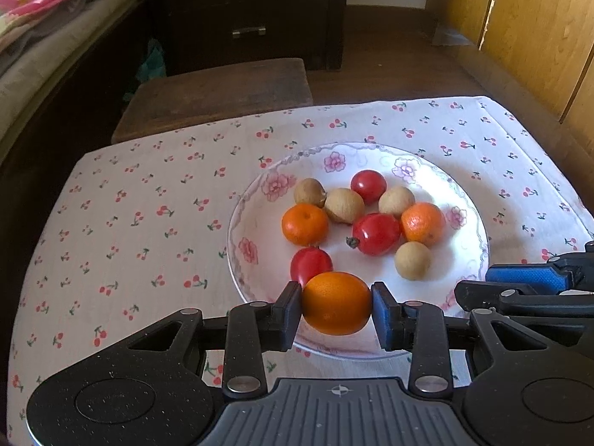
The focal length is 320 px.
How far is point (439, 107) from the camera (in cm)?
36.6
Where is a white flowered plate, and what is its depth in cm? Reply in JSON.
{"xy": [258, 252], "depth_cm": 22.0}
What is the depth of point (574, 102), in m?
0.57
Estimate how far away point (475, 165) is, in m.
0.31
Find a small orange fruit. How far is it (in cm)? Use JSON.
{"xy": [424, 223], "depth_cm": 21.7}
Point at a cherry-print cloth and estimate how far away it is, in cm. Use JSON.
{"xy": [131, 248], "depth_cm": 23.0}
